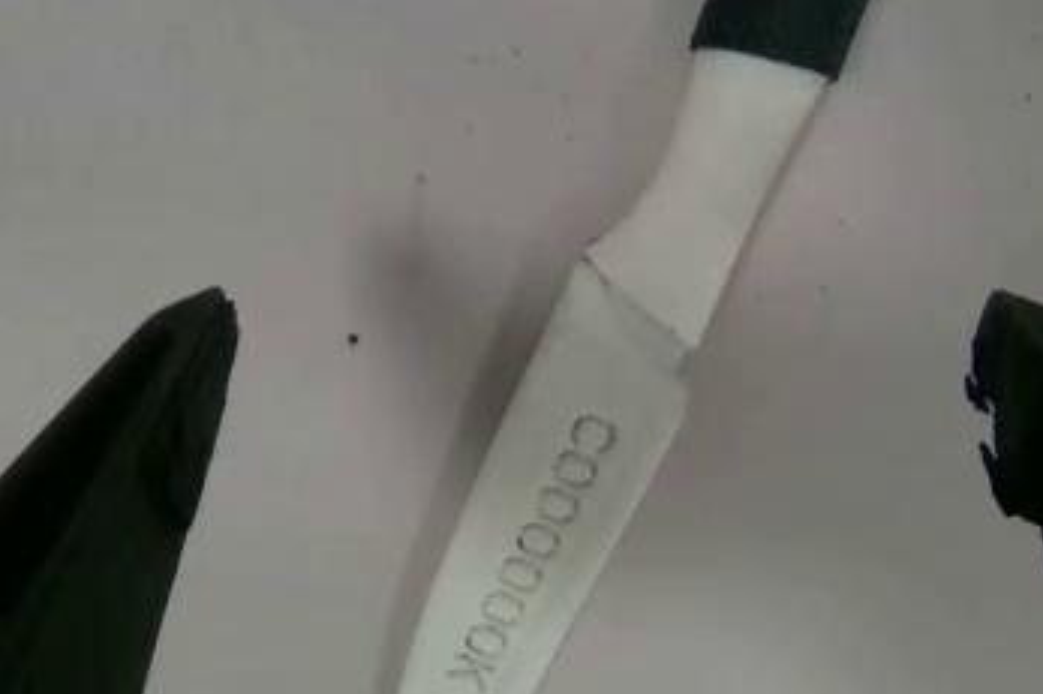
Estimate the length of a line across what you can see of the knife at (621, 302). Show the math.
Real size: about 2.5 cm
Edges: (570, 279), (698, 338)
Size in the image = sqrt((698 - 570)^2 + (338 - 279)^2) = 141 px
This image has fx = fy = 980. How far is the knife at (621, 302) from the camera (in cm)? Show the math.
Depth = focal length * real size / size in the image = 980 * 2.5 / 141 = 17.4 cm
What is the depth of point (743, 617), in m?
0.19
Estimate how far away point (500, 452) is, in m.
0.17
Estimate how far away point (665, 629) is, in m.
0.19
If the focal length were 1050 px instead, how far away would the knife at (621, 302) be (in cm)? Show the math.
Depth = focal length * real size / size in the image = 1050 * 2.5 / 141 = 18.6 cm
